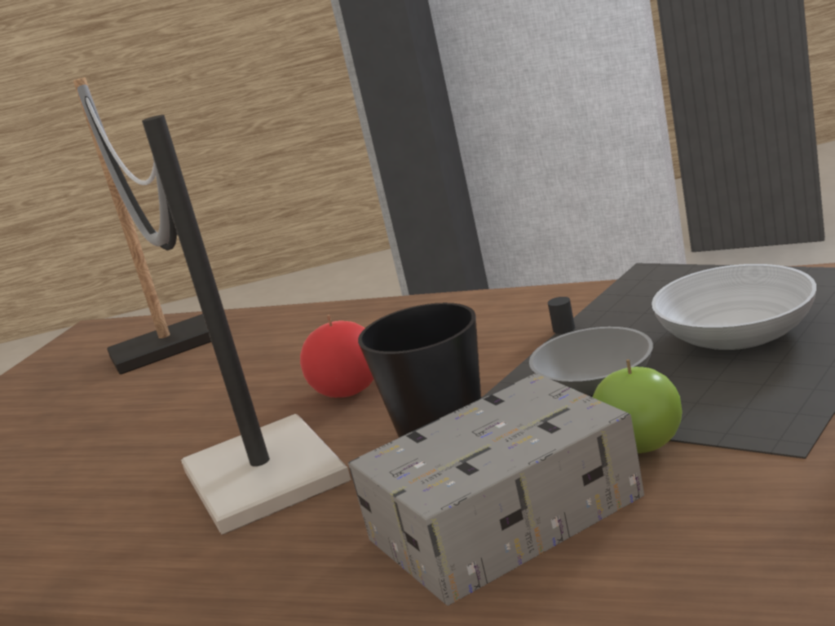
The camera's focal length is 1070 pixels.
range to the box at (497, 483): 642 mm
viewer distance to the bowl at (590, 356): 899 mm
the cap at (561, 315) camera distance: 968 mm
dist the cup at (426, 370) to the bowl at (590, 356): 188 mm
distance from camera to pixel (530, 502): 658 mm
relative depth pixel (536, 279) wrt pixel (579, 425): 2245 mm
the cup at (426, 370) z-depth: 771 mm
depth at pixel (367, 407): 927 mm
